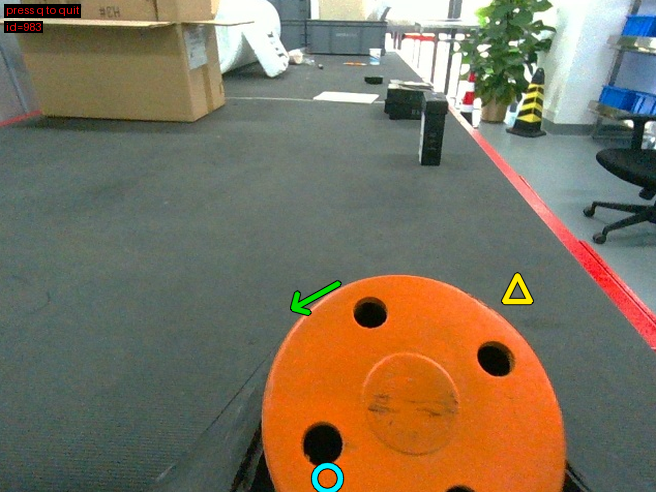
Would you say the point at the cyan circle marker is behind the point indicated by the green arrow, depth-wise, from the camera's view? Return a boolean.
False
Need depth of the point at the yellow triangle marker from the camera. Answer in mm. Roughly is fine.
497
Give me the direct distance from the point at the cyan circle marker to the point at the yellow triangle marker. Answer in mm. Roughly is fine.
494
